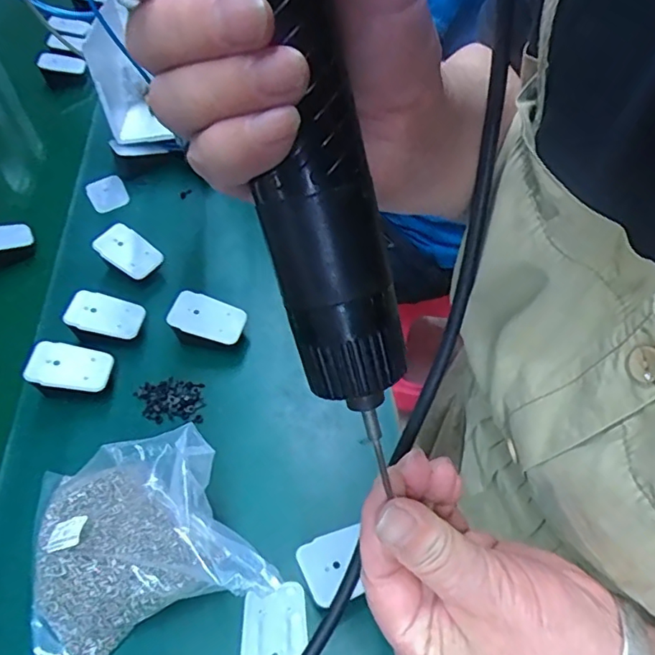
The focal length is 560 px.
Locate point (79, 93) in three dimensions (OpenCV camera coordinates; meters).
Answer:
(-0.421, -0.397, 0.952)

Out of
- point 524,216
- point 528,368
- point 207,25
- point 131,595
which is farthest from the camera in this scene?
point 131,595

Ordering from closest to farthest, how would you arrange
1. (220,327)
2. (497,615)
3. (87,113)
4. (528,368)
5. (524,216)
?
(497,615)
(524,216)
(528,368)
(220,327)
(87,113)

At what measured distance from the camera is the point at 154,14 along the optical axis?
13.5cm

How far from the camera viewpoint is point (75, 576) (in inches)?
14.42

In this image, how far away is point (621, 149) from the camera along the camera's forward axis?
192 mm

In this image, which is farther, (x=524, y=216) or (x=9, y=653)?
(x=9, y=653)

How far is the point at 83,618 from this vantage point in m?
0.37

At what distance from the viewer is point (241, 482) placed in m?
0.47

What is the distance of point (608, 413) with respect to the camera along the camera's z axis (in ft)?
0.69

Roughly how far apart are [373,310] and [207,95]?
0.239 feet

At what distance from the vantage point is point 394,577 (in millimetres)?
203

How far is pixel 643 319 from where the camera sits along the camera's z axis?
0.650 ft

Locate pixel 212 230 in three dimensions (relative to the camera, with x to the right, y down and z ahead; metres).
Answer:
(-0.137, -0.116, 0.669)

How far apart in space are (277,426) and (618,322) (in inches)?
13.32

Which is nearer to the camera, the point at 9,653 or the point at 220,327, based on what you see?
the point at 9,653

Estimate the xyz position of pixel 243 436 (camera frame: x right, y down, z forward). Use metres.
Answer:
(-0.075, 0.096, 0.496)

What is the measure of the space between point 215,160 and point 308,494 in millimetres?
360

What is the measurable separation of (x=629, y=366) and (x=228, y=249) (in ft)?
1.70

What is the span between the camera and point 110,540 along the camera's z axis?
38.2 centimetres

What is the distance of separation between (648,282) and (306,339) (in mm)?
131

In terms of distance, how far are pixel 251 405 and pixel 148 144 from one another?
0.42 metres
